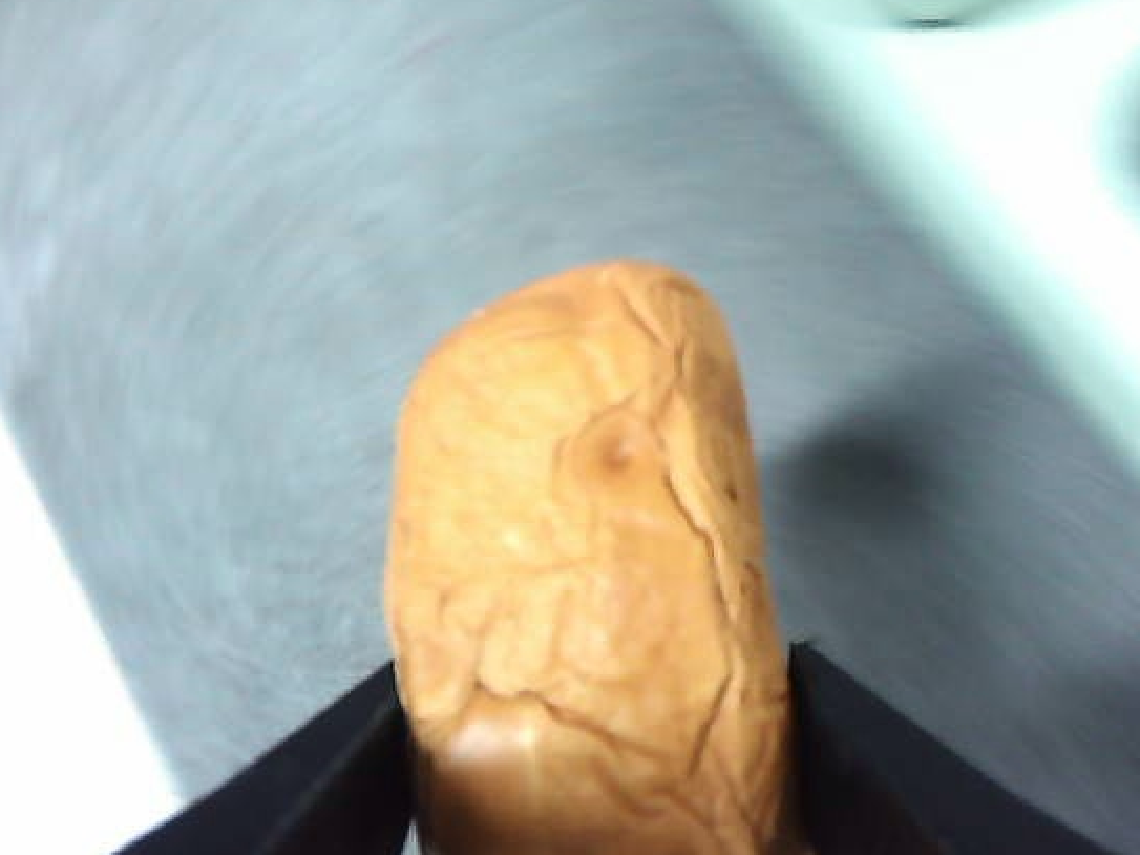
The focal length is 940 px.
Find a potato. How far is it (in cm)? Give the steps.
Position in the image: (593, 664)
Opposite edges: (394, 653), (768, 598)
Size in the image = sqrt((768 - 394)^2 + (653 - 598)^2) = 378 px
Actual size: about 4.3 cm
Depth = focal length * actual size / size in the image = 940 * 4.3 / 378 = 10.7 cm
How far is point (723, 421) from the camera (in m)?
0.113
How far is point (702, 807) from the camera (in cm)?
9.7
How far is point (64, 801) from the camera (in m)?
0.229
